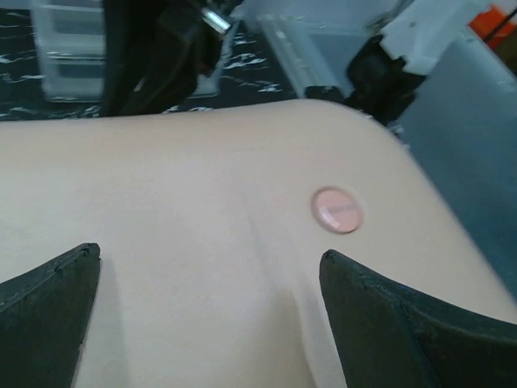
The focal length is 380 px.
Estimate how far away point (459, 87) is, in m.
0.74
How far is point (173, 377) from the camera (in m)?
0.14
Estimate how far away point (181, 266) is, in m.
0.16
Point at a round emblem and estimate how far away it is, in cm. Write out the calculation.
Position in the image: (336, 210)
Edges: (323, 188), (350, 231)
Size in pixels = sqrt((350 - 323)**2 + (231 - 188)**2) = 51 px
Real size ~ 2.7 cm
Depth = focal length * real size / size in pixels = 380 * 2.7 / 51 = 20.1 cm
